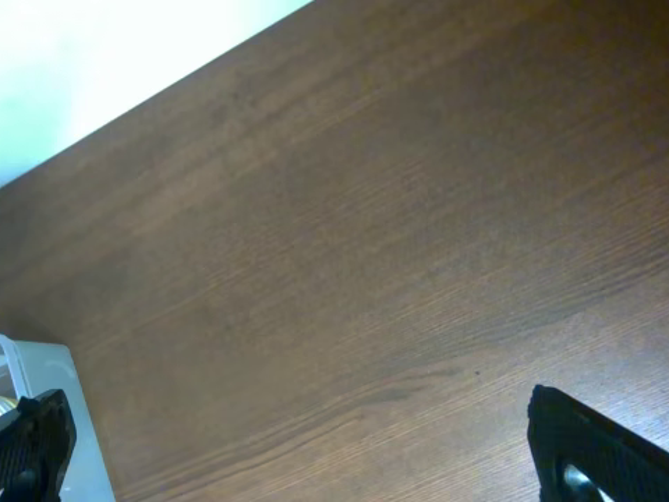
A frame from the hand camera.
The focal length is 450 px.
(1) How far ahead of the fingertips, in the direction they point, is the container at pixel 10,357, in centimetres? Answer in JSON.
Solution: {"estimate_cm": 24.8}
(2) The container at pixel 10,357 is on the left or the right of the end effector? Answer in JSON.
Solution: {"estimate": "left"}
